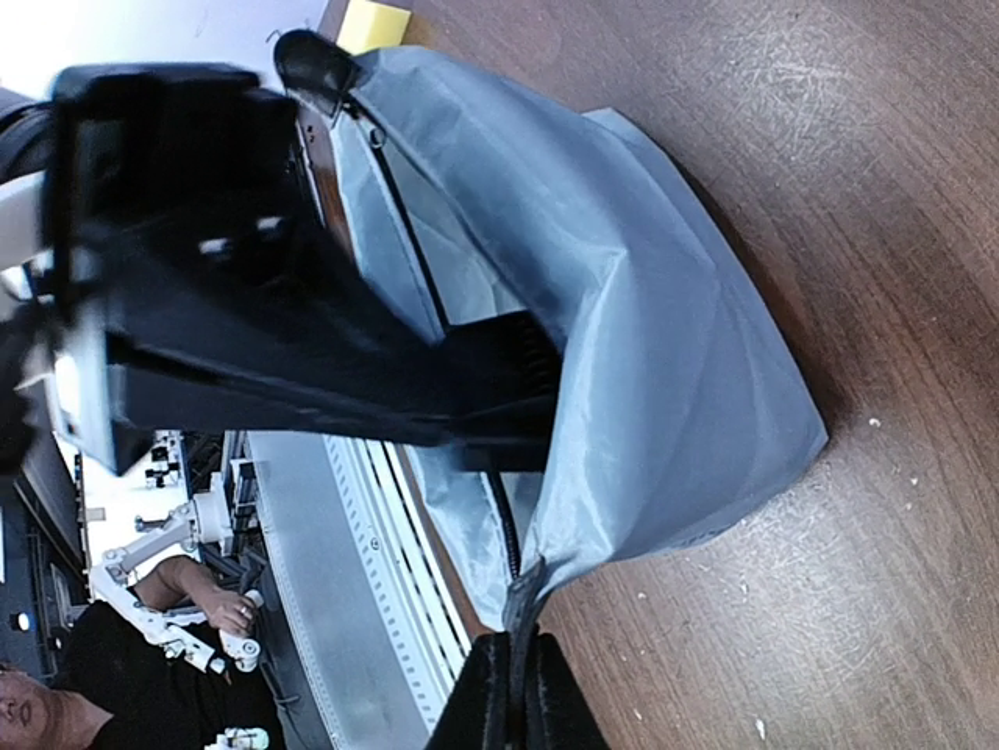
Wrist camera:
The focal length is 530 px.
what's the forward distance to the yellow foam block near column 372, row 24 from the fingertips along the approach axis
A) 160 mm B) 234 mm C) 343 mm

C

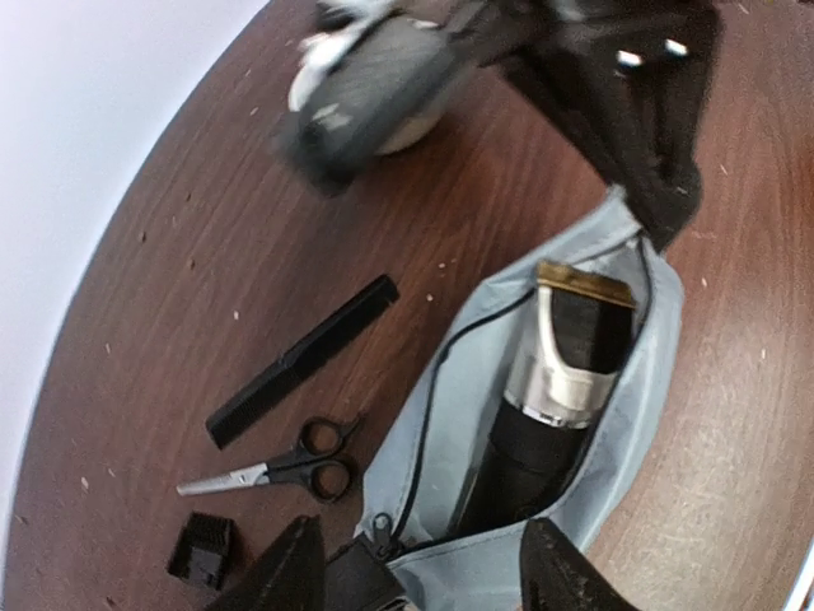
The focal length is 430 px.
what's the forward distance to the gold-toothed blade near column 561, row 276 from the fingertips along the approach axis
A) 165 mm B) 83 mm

B

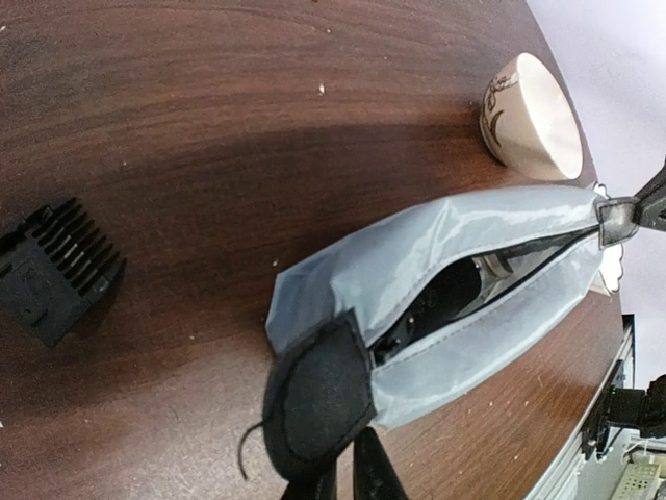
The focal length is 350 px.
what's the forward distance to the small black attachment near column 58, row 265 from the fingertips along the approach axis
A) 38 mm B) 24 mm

A

